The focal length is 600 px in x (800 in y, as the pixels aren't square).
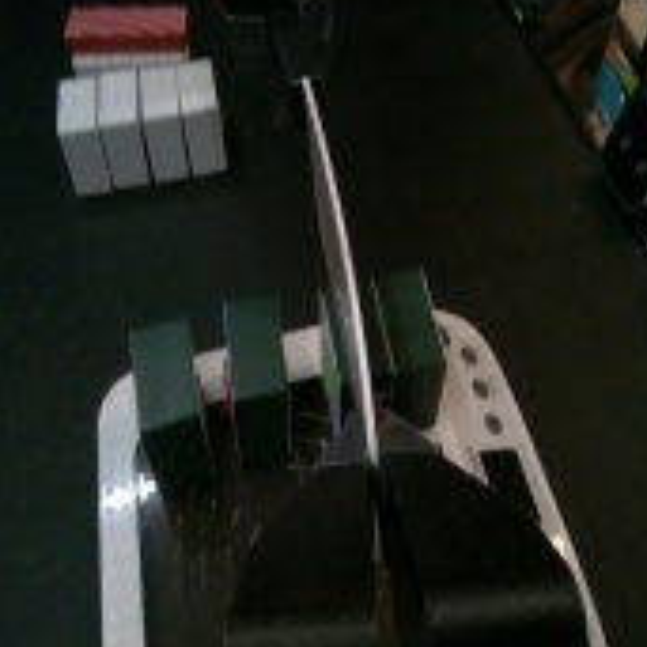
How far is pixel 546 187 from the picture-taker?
0.374 meters

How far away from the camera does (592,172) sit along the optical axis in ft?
1.252

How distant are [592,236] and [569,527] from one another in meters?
0.150

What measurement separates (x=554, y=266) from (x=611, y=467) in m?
0.099

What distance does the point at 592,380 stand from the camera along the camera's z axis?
12.06 inches

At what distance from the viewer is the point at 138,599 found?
24.5 centimetres

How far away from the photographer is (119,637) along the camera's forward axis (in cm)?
23.6

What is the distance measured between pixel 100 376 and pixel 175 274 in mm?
60

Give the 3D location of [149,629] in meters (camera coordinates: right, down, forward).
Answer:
(-0.071, 0.095, 0.245)

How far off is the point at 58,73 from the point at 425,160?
10.08 inches

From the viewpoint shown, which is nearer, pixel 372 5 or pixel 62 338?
pixel 62 338

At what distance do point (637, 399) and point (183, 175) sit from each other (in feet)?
0.917

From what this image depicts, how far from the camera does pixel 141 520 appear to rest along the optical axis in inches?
10.48

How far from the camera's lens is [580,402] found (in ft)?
0.986

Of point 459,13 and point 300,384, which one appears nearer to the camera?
point 300,384

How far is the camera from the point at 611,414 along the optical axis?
29.7 centimetres

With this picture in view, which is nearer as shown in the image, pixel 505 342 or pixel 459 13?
pixel 505 342

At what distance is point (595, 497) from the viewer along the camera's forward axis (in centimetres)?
27.6

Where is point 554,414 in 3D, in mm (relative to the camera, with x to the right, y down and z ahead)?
(119, 35, 297)

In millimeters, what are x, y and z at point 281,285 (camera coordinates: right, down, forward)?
(-23, -16, 337)

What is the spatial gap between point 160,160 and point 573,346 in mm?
253
